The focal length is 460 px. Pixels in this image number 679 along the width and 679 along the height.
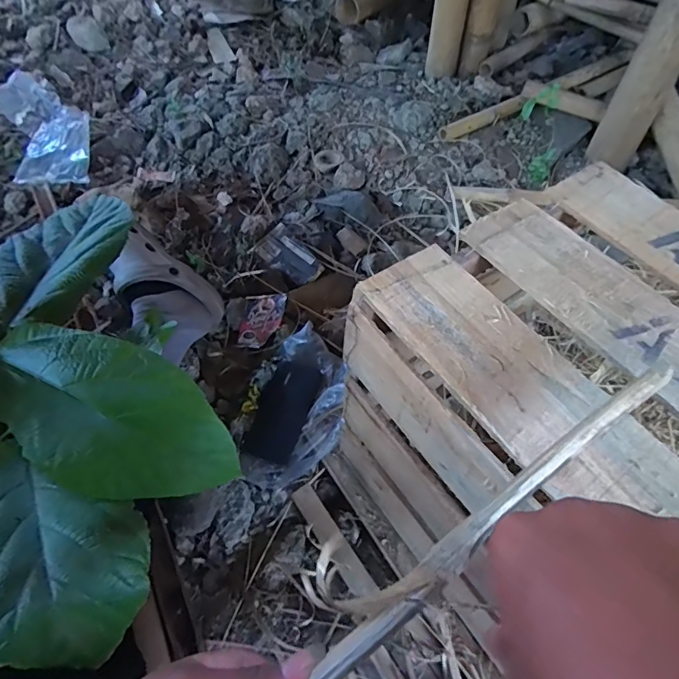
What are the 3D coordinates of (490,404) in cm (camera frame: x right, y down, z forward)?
(11.2, 4.8, 34.3)

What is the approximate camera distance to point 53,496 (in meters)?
0.371

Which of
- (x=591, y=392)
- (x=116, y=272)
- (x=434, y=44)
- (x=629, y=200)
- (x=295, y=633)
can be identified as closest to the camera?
(x=591, y=392)

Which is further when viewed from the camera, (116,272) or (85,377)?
(116,272)

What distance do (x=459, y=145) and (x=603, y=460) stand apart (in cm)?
96.7

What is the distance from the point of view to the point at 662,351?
372mm

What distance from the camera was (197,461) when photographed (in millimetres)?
395

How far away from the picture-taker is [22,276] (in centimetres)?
44.3

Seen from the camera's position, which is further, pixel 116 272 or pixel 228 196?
pixel 228 196

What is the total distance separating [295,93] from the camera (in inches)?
46.33

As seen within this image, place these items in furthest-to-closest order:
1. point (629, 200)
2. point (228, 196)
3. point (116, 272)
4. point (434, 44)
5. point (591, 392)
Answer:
1. point (434, 44)
2. point (228, 196)
3. point (116, 272)
4. point (629, 200)
5. point (591, 392)

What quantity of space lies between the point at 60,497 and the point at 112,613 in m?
0.104

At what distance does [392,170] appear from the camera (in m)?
1.066

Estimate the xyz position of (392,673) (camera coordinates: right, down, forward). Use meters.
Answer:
(0.062, 0.393, 0.545)

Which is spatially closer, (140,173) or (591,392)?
(591,392)

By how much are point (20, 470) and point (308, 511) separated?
396mm

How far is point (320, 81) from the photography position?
1200 millimetres

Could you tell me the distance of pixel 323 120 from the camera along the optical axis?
3.676 ft

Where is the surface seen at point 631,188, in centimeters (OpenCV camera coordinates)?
(30.6, -15.8, 48.6)

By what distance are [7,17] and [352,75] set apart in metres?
0.967

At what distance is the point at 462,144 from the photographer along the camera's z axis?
1.108 metres

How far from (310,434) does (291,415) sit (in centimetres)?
4.3

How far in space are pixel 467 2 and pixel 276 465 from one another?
3.755 ft
